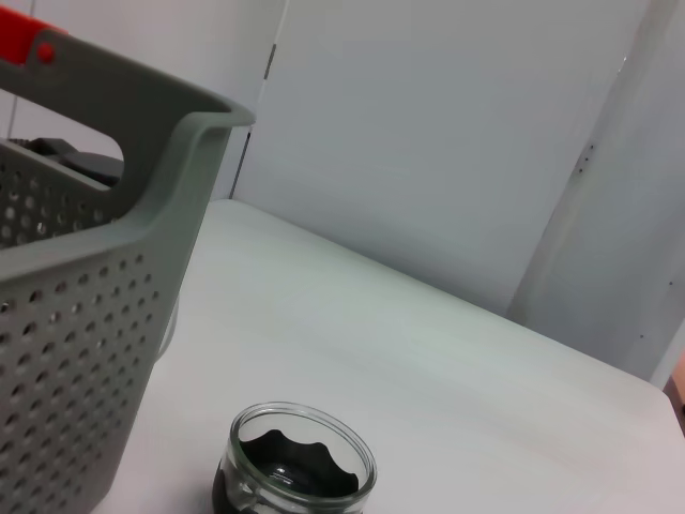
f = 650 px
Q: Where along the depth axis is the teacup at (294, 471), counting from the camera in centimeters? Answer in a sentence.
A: From the viewpoint of this photo, the teacup at (294, 471) is 35.0 centimeters away.
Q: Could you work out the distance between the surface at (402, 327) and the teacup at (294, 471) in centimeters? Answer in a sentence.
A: Going straight from the surface at (402, 327) to the teacup at (294, 471) covers 30.4 centimeters.
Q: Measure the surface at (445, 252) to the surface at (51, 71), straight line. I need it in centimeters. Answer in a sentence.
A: The distance of the surface at (445, 252) from the surface at (51, 71) is about 57.1 centimeters.
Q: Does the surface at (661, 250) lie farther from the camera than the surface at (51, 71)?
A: yes
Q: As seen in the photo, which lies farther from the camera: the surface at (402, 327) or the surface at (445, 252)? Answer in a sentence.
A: Looking at the surface at (402, 327) and the surface at (445, 252), the one further back is the surface at (445, 252).
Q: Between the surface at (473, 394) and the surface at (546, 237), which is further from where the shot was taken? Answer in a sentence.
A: Between the surface at (546, 237) and the surface at (473, 394), the more distant from the lens is the surface at (546, 237).
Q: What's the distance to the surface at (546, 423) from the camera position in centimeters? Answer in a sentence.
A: The surface at (546, 423) lies at roughly 54.4 centimeters from the camera.
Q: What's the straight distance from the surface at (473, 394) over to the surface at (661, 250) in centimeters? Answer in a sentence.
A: From the surface at (473, 394) to the surface at (661, 250) it is 36.5 centimeters.
